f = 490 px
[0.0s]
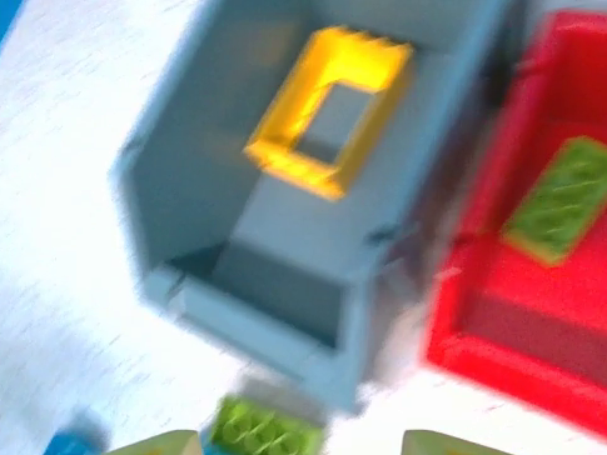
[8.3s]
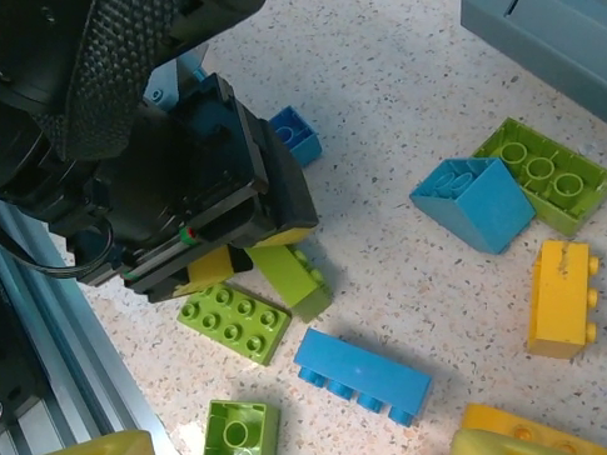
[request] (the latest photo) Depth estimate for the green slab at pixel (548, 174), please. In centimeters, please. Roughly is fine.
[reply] 25 cm
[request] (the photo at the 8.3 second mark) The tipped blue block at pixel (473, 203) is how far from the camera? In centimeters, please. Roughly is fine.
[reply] 24 cm
